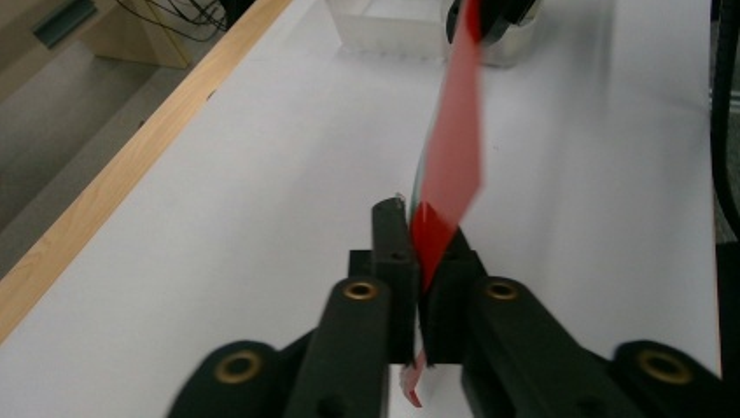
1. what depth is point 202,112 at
43.6 cm
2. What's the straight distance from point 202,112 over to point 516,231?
36.3 cm
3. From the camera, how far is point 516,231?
29.0 cm
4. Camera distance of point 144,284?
32.6 cm
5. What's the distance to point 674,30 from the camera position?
37.9 cm
